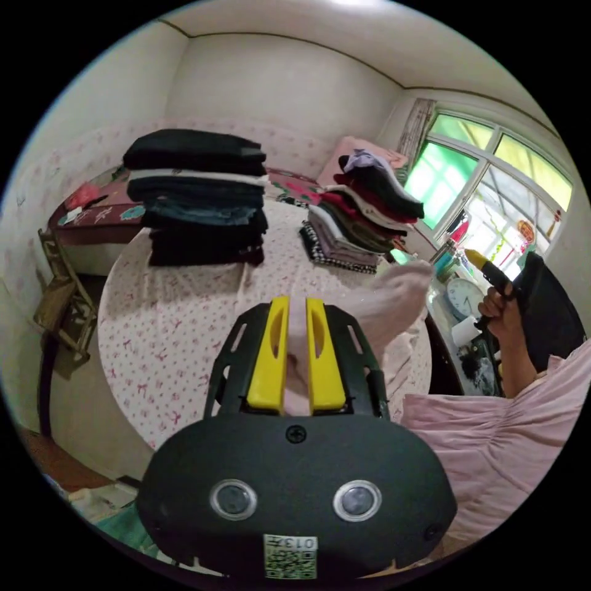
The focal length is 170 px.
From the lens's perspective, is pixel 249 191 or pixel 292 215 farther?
pixel 292 215

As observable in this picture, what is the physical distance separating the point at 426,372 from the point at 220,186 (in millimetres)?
947

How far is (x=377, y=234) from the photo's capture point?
668 millimetres

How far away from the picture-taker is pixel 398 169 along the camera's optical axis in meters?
1.447

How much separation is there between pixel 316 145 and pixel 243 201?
2.749 m

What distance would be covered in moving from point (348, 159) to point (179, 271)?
77.5 cm

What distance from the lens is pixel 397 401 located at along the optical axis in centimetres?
43.0

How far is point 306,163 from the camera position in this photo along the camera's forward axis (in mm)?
2265

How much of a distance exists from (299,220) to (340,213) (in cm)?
37.5

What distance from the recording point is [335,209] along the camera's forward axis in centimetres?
67.7

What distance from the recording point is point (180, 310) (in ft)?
1.348

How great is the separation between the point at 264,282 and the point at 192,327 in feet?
0.885

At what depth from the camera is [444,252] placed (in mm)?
1105

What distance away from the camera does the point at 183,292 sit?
44.6cm

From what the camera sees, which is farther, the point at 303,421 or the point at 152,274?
the point at 152,274

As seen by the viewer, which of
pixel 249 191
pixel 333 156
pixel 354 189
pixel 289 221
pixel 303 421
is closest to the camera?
pixel 303 421

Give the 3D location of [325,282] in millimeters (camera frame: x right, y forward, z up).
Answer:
(114, 676, 71)

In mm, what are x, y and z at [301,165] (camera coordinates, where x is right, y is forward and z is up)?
(67, 2274, 2158)

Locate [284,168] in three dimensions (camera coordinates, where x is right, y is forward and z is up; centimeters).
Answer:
(-19.5, 225.4, 207.3)

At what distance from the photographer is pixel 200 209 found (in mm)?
401

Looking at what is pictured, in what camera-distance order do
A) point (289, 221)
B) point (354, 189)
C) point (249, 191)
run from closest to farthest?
point (249, 191) → point (354, 189) → point (289, 221)

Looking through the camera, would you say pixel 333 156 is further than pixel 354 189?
Yes

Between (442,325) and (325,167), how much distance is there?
274.6 cm
